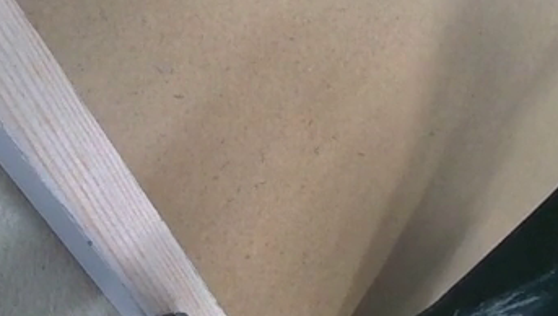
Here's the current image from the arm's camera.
<question>Distance of the spot at pixel (480,232) from the lens? (in inches) No need to be exact. Just the number.</question>
<answer>10</answer>
<question>Depth of the spot at pixel (165,51) from the viewer? (in inches) No need to be exact. Just the number.</question>
<answer>6</answer>
<question>How far is the spot at pixel (204,269) from where the picture was taken? (in inches) No need to be exact. Just the number.</question>
<answer>6</answer>
<question>Need depth of the spot at pixel (498,28) from the camera. (in inches) No need to be exact. Just the number.</question>
<answer>9</answer>
<question>Is it the spot at pixel (96,28) or the spot at pixel (191,134) that's closer to the camera?</question>
<answer>spot at pixel (96,28)</answer>
<question>The spot at pixel (480,232) and the spot at pixel (165,51): distance? (in inches) No need to be exact. Just the number.</question>
<answer>6</answer>
<question>Where along the depth axis is the spot at pixel (130,248), counting from the camera? (in inches) No need to be exact. Just the number.</question>
<answer>5</answer>
<question>What is the true 3D distance from the spot at pixel (498,28) to the spot at pixel (96,28)? (in inches) No need to be exact. Just the number.</question>
<answer>6</answer>
